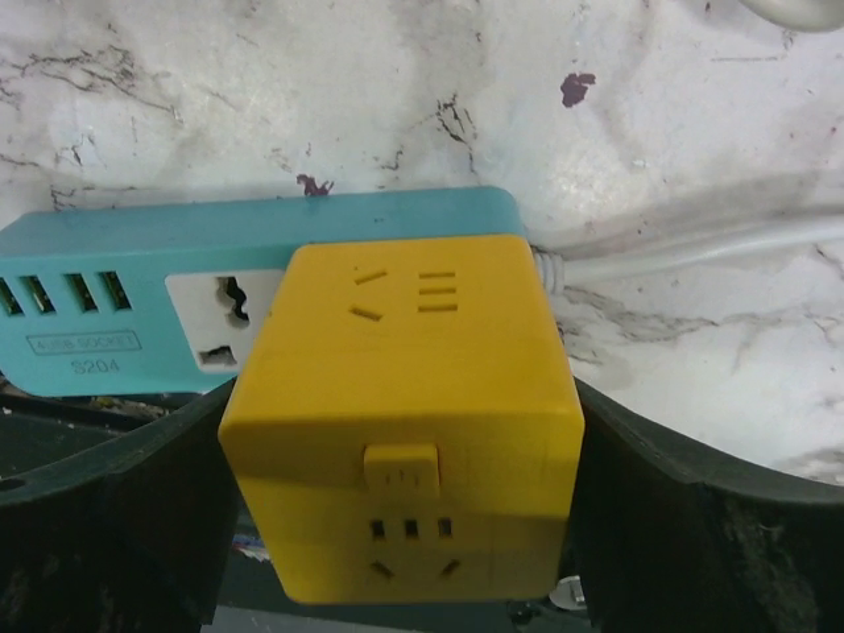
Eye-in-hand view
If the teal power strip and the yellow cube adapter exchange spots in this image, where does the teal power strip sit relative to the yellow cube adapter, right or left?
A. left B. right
B.
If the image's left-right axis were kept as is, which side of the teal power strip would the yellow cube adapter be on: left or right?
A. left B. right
B.
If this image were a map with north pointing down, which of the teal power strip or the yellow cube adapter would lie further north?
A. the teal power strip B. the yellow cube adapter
B.
